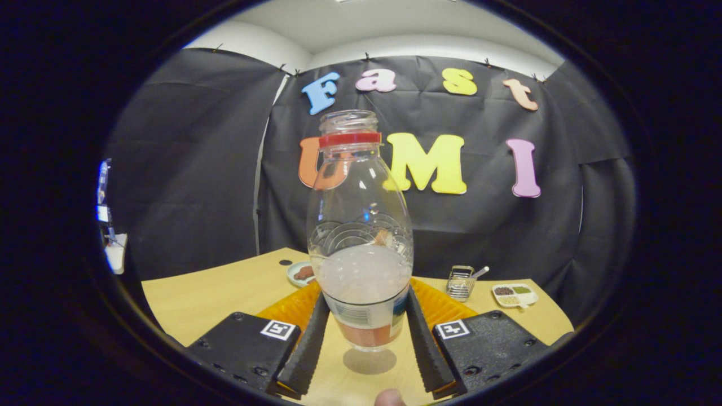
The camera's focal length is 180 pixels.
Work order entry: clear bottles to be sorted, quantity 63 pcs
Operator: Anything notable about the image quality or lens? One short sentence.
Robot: It's a wide fisheye view with curved distortion and black edges all round.
Operator: How far back from the lens is the surface at (384, 112)? Tell me briefly.
Robot: Depth: 79.9 cm.
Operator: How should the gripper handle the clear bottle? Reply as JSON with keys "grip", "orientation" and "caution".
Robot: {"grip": "gentle but firm, around the body", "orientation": "keep upright", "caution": "open top, avoid tilting or squeezing hard"}
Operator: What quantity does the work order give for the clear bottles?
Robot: 63 pcs
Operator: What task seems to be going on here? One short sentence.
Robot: The gripper seems to be grasping or holding a clear open bottle over the table.
Operator: Camera-wise, the small dish at pixel (302, 273) or the spot at pixel (442, 307), which is closer? Answer in a sentence.
Robot: It looks like the spot at pixel (442, 307) is nearer.
Operator: what depth is the surface at (263, 233) at
Tell me briefly.
Robot: Somewhere near 100.7 cm.
